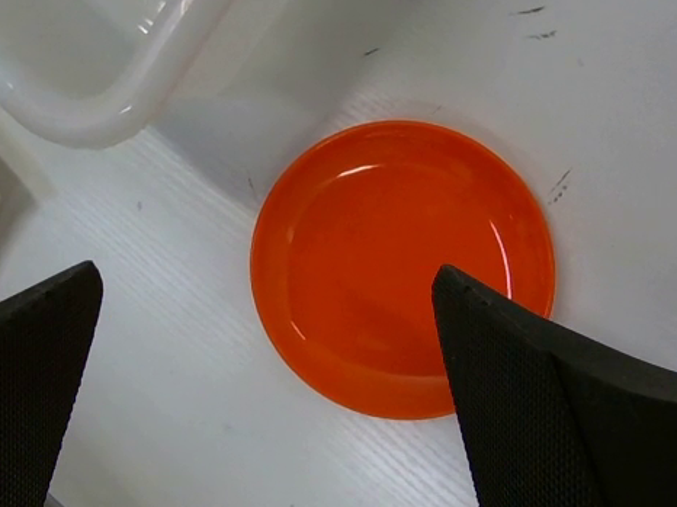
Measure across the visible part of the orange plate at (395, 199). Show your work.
Actual size ≈ 15.1 cm
Edge pixels: (292, 367), (500, 159)
Size in the image = √((500 − 292)² + (367 − 159)²) = 294 px
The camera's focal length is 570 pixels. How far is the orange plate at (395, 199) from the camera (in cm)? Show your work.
Depth = focal length × actual size / size in the image = 570 × 15.1 / 294 = 29.3 cm
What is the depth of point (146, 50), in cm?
20.0
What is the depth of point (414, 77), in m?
0.30
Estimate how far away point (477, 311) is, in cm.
11.4
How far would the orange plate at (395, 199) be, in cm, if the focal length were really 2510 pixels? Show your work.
Depth = focal length × actual size / size in the image = 2510 × 15.1 / 294 = 128.9 cm
